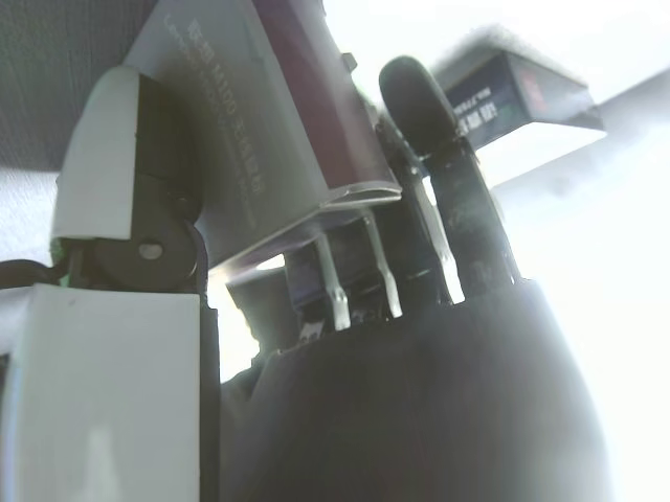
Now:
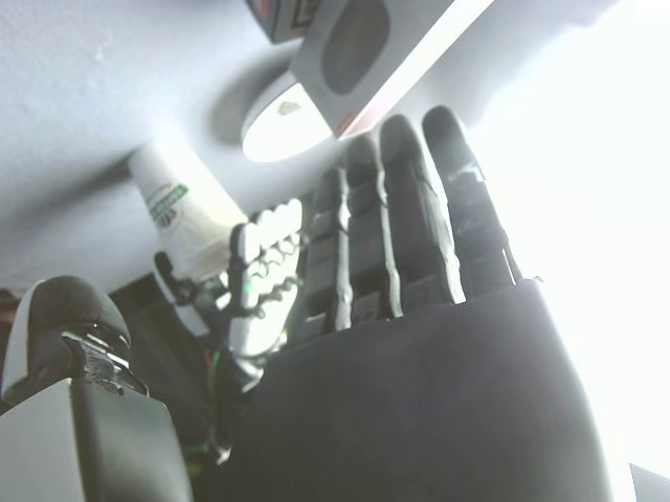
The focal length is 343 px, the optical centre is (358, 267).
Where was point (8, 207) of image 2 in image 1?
out of view
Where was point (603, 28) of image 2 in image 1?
[550, 232]
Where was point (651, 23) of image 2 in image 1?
[584, 240]
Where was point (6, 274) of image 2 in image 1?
out of view
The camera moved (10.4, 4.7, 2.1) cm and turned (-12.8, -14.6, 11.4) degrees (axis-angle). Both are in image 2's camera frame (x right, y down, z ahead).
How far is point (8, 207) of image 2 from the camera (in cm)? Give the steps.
In image 1: out of view, so can't triangulate
Estimated depth ≈ 28.2 cm
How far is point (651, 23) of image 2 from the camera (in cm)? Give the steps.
In image 1: (584, 240)
Lens distortion: too large to triangulate
Estimated depth ≈ 35.8 cm
